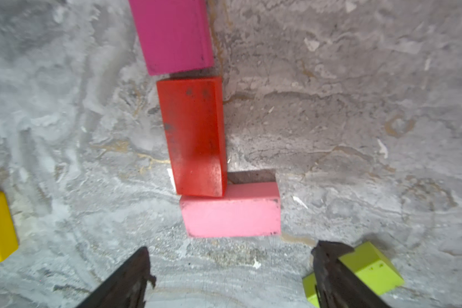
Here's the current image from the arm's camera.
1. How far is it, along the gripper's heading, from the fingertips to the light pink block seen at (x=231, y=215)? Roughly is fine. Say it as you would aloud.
Two centimetres
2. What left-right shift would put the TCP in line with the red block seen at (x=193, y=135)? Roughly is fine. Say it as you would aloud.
Left: two centimetres
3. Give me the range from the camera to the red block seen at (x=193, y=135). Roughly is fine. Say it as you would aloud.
Nine centimetres
